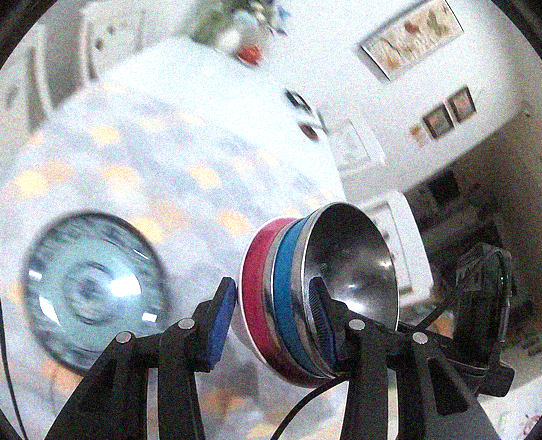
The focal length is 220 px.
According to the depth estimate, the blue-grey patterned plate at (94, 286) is 0.16 m from the camera.
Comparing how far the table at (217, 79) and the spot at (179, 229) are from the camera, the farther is the table at (217, 79).
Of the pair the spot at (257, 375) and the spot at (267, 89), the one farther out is the spot at (267, 89).
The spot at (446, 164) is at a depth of 1.28 m.
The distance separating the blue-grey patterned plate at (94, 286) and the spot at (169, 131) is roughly 0.29 m.
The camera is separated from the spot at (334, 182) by 0.68 m.
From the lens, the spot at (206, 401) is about 0.18 m away.
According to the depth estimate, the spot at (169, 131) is 0.34 m from the camera.
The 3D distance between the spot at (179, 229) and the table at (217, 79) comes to 0.53 m.
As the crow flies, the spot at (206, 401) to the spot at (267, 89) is 0.93 m.
